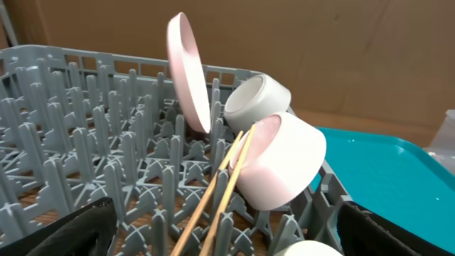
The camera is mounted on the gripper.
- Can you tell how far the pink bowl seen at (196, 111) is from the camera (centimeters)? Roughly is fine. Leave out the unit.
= 30
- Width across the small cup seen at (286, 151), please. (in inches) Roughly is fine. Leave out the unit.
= 3
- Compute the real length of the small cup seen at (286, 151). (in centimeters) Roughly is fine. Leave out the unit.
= 10
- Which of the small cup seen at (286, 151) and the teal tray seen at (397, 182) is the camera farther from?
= teal tray
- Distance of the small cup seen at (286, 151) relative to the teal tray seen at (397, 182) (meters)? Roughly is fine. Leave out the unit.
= 0.30
